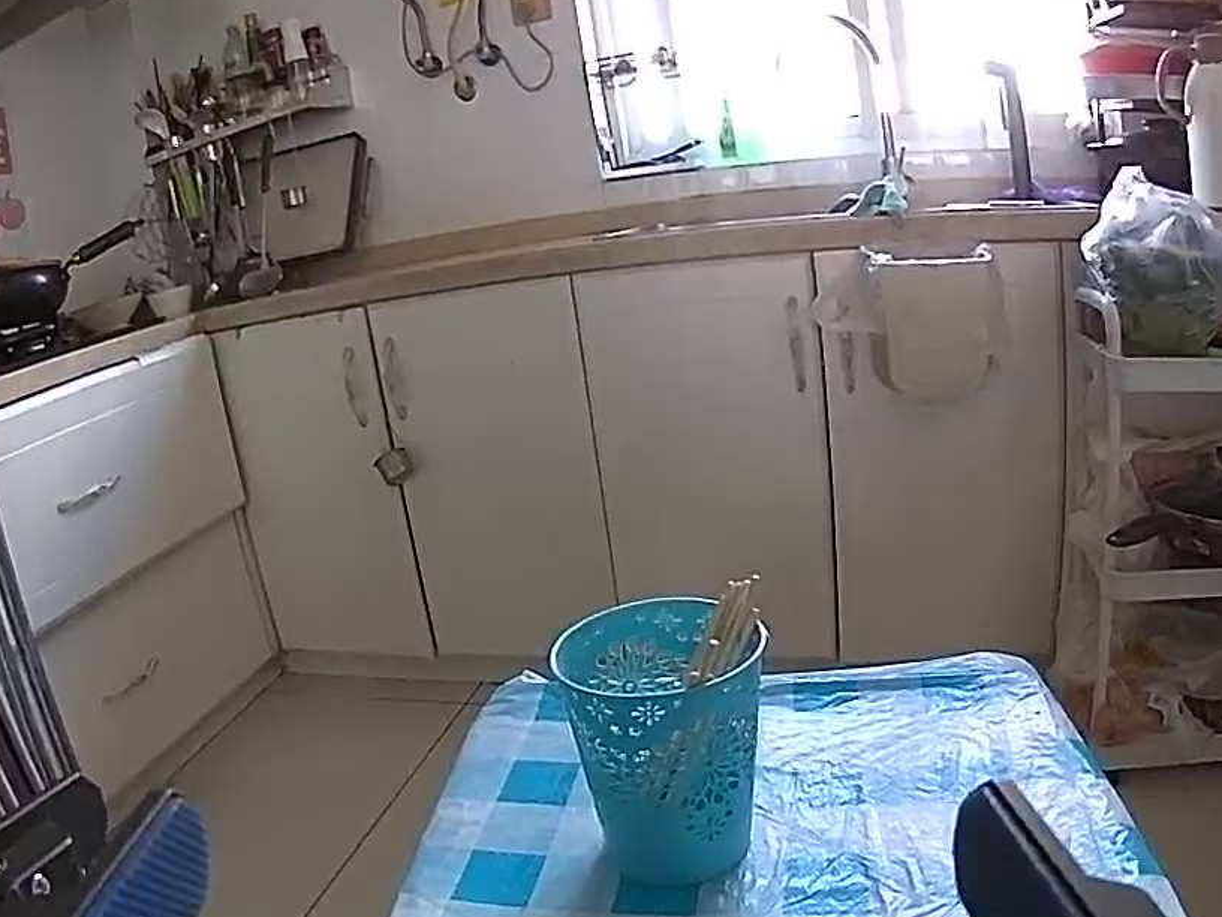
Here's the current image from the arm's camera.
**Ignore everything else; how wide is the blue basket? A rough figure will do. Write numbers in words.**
Eleven centimetres.

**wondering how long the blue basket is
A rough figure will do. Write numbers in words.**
Nineteen centimetres.

